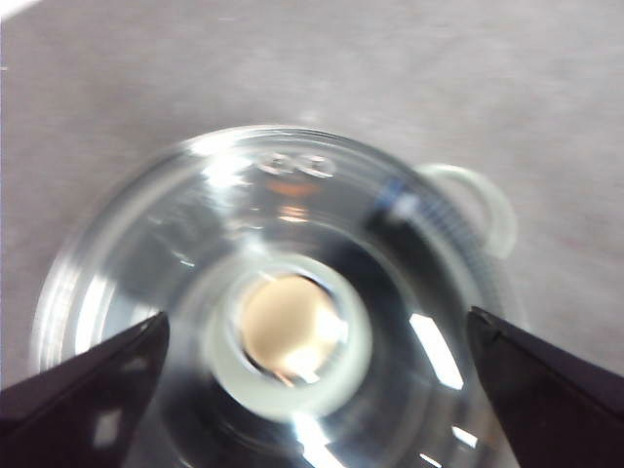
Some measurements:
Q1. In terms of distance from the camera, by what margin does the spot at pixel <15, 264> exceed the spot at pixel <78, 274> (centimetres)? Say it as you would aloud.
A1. Fourteen centimetres

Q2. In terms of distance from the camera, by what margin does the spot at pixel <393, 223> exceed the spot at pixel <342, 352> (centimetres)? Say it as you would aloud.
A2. Eight centimetres

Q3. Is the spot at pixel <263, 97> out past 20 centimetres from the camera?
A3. Yes

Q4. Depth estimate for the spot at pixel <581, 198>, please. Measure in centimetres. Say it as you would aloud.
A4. Forty-three centimetres

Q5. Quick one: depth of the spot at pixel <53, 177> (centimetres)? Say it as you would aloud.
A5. Forty centimetres

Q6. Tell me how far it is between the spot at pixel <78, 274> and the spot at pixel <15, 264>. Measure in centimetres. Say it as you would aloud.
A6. Nineteen centimetres

